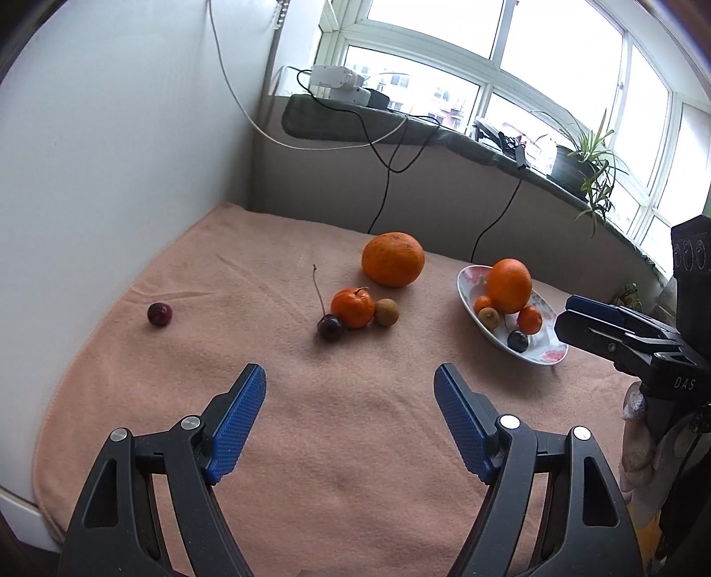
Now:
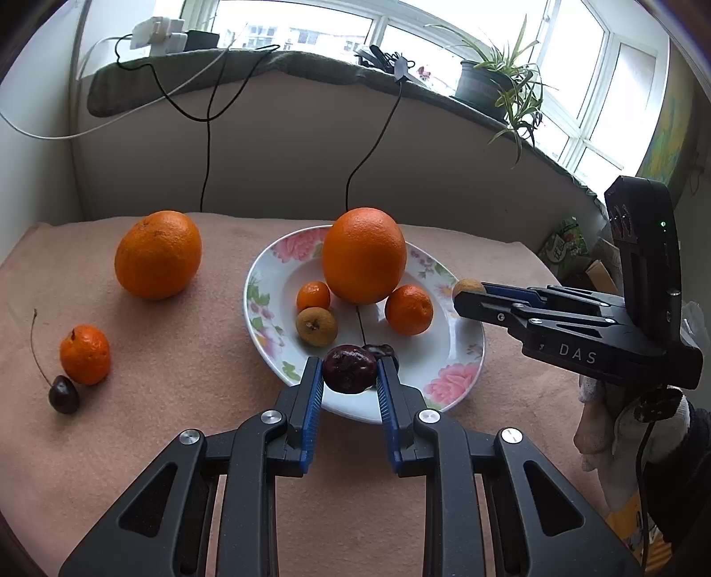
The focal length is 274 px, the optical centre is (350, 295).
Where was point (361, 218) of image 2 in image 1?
[513, 264]
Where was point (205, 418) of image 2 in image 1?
[436, 354]
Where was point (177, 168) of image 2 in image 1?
[356, 199]
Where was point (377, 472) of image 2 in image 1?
[520, 395]
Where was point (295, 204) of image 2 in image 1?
[437, 247]
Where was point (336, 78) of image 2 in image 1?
[480, 159]
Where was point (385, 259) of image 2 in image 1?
[524, 289]
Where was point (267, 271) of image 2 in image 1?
[461, 285]
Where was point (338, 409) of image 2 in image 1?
[512, 350]
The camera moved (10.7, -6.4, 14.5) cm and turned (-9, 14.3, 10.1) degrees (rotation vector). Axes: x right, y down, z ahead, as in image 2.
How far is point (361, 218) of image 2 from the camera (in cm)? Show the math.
Match in image 1: (513, 264)
Lens distortion: too large to triangulate
Estimated depth ≈ 18.8 cm
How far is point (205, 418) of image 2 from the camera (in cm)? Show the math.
Match in image 1: (436, 354)
Lens distortion: too large to triangulate
Estimated depth ≈ 12.9 cm
